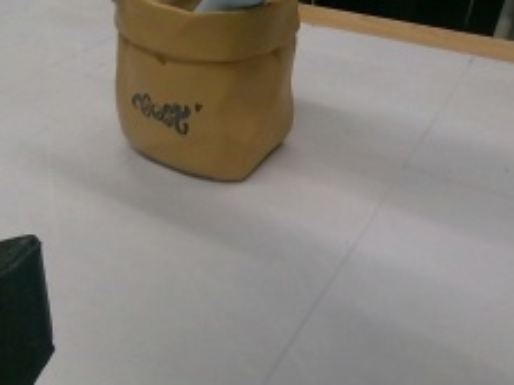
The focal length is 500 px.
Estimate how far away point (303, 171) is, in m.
0.234
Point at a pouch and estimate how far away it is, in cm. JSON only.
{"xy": [208, 78], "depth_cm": 19.4}
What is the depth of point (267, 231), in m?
0.203
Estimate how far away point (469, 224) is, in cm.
20.4
